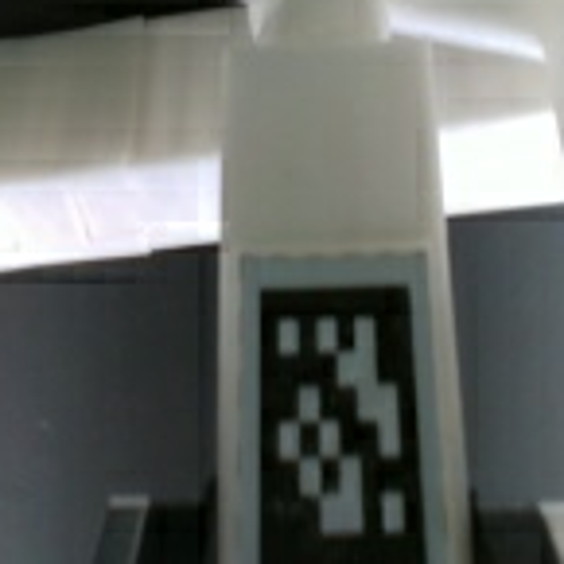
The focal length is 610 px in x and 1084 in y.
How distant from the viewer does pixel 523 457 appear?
28.6 centimetres

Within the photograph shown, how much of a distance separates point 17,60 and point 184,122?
0.165 feet

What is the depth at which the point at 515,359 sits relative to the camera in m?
0.247

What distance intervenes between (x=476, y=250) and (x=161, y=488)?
0.174m

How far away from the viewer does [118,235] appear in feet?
0.528

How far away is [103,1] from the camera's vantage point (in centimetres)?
16.4

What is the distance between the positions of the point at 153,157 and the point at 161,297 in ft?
0.268

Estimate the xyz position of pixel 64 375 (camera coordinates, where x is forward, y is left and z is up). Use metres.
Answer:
(0.261, 0.091, -0.022)

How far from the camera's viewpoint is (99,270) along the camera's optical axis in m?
0.225

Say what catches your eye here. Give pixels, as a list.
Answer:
- leg (336, 157)

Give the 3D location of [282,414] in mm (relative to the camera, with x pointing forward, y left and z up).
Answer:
(69, 0, -8)

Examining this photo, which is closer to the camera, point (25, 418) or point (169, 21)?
point (169, 21)

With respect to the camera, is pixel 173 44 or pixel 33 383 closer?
pixel 173 44

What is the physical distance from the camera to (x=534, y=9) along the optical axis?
0.122m

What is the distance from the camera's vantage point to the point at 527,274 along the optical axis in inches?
8.67

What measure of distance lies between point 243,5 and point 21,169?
6.2cm

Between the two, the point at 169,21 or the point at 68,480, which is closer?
the point at 169,21

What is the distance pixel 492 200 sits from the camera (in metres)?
0.146
